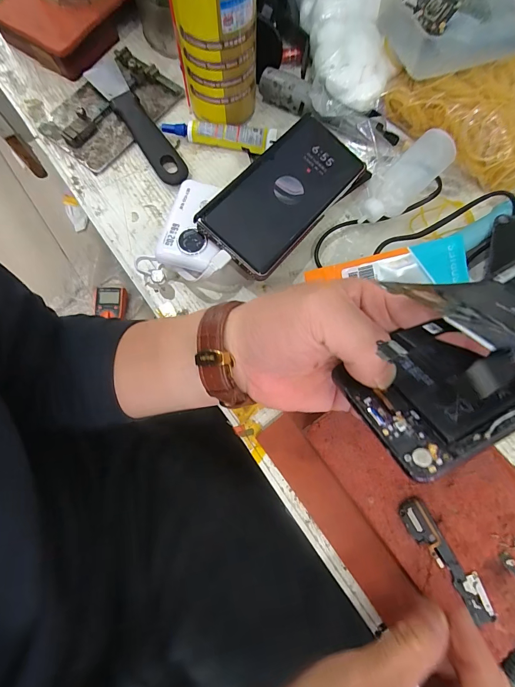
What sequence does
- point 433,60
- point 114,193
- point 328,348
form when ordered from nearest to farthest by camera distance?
point 328,348 → point 433,60 → point 114,193

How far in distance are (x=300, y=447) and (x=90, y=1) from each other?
1.531 feet

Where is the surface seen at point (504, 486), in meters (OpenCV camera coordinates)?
(0.170, 0.098, 0.237)

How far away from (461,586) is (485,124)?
34.7 centimetres

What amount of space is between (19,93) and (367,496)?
50.9cm

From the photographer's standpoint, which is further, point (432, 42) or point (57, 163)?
point (57, 163)

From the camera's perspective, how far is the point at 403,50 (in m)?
0.291

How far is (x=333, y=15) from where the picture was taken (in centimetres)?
31.1

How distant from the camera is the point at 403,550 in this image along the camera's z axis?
0.226m

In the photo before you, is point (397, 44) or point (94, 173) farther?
point (94, 173)

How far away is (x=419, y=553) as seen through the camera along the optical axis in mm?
225

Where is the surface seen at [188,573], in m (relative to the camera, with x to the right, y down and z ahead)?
(-0.067, 0.223, 0.334)

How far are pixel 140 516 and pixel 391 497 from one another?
10.20 inches

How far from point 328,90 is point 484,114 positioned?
0.134 metres

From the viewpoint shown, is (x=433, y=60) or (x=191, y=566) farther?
(x=191, y=566)

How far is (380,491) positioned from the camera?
0.236m

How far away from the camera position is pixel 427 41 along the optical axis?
0.258 meters

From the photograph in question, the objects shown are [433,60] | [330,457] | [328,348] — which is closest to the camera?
[328,348]

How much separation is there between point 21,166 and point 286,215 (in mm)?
1332

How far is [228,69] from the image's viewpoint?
0.291m

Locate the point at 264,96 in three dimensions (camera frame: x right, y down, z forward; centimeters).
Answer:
(0.7, -25.6, 35.8)

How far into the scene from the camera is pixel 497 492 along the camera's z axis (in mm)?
237

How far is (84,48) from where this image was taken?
35.6 cm
